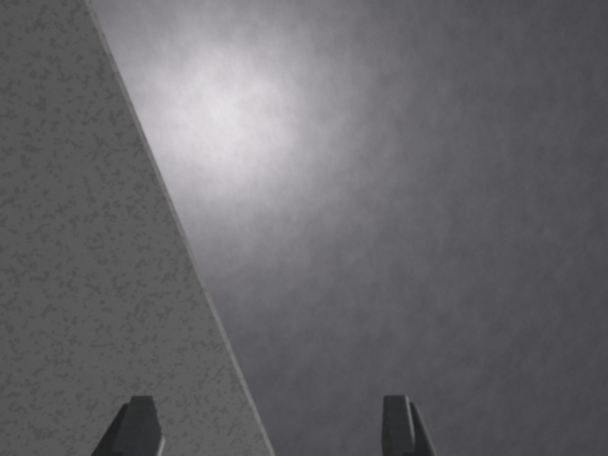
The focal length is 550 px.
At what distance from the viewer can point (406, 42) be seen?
4.097ft

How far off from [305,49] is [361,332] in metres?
0.681

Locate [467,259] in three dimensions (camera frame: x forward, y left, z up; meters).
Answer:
(1.483, -0.441, -0.086)

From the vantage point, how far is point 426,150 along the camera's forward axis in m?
1.340

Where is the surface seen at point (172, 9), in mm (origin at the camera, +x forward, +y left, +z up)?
(1000, 239, 395)

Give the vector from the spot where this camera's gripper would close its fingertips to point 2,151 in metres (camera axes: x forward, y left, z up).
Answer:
(0.042, 0.080, 0.062)

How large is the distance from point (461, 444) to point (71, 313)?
1.664m

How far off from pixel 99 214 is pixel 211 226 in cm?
95.5

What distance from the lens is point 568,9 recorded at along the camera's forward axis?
1.466 meters

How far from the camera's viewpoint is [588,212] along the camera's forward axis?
168.3cm

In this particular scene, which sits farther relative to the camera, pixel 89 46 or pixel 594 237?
pixel 594 237

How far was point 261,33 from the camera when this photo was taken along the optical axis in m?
1.087

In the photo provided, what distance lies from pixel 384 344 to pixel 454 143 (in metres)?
0.536

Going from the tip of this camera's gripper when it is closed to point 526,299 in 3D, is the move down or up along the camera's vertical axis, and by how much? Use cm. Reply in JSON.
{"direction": "down", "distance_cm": 17.2}

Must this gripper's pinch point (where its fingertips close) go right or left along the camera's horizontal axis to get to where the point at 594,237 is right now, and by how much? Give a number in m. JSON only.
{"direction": "right", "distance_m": 0.913}

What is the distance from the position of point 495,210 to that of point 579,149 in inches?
13.97

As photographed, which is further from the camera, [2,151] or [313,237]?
[313,237]

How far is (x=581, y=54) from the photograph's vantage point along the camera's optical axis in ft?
5.006

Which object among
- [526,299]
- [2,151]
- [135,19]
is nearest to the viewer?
[2,151]

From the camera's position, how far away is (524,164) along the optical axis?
4.956 ft

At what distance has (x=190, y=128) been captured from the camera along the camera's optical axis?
41.74 inches

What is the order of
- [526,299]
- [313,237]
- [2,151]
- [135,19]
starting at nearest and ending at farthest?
[2,151]
[135,19]
[313,237]
[526,299]

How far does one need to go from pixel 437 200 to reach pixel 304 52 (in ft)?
1.680

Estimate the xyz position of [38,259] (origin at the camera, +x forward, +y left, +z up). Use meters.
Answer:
(0.169, 0.081, -0.010)

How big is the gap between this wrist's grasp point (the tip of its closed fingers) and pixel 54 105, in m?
0.111

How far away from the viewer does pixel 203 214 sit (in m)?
1.108

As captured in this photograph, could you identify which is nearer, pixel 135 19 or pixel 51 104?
pixel 51 104
